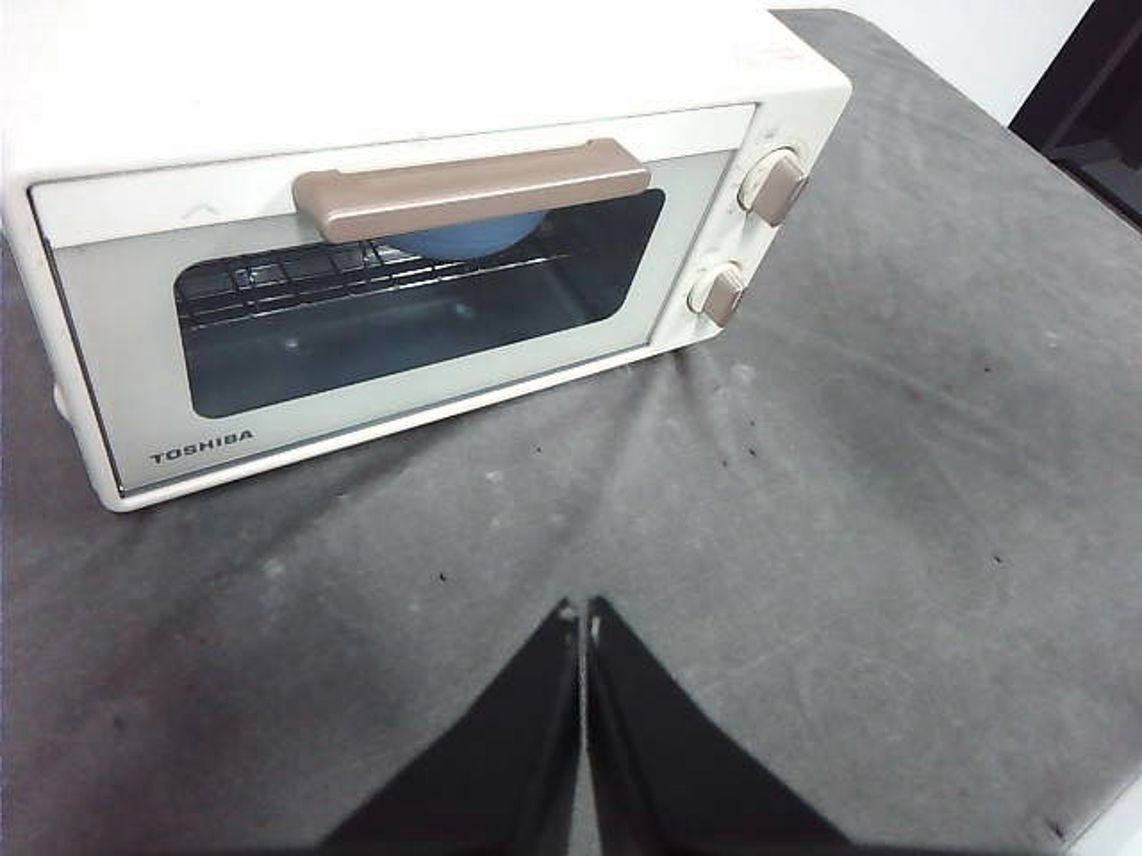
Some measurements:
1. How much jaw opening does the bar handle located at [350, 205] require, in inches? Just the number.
0.9
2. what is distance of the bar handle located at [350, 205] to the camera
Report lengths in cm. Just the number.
26.6
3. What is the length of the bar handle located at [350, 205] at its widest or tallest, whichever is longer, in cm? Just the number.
13.7
